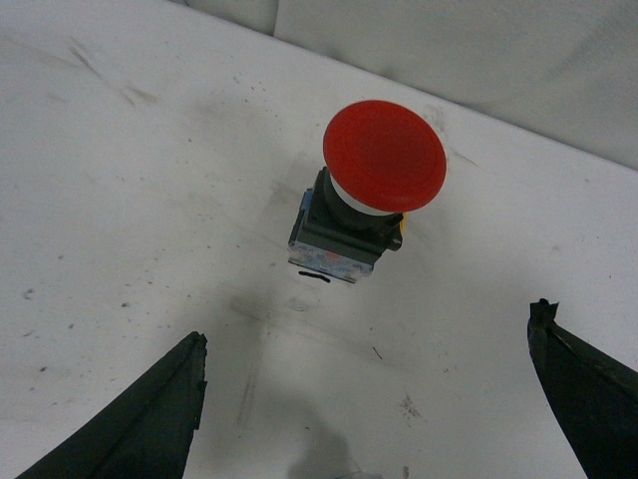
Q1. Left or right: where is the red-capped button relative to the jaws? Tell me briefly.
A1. Should be right.

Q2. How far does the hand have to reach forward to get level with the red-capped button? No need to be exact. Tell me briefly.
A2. The red-capped button: 36 millimeters.

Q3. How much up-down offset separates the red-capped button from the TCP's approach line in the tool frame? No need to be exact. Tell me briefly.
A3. Should be 35 millimeters up.

